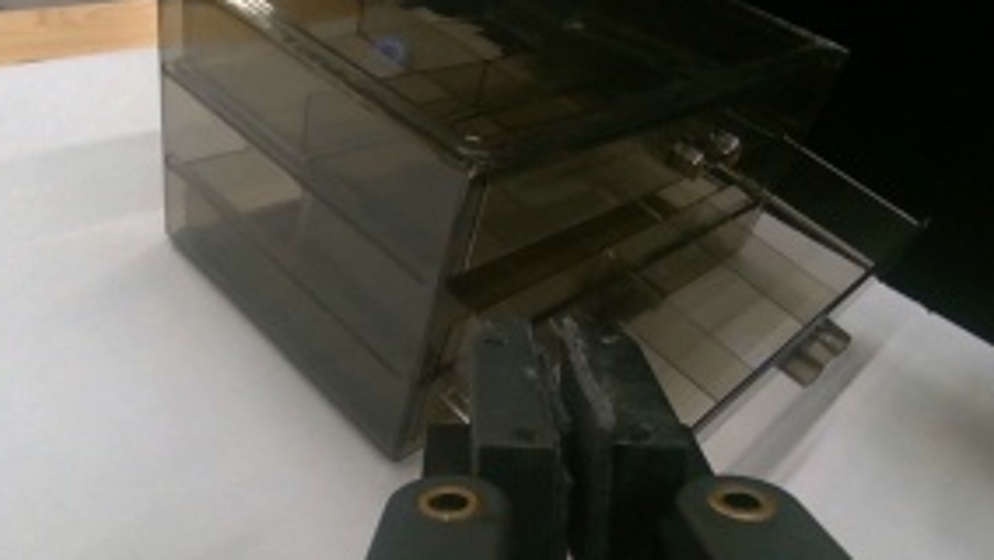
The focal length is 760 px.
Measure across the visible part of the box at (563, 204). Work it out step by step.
True size ≈ 28.8 cm
Edges: (169, 204), (883, 204)
Size in the image = 883 - 169 = 714 px
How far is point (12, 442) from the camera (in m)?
0.213
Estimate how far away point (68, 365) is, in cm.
23.7
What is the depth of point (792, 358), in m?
0.246
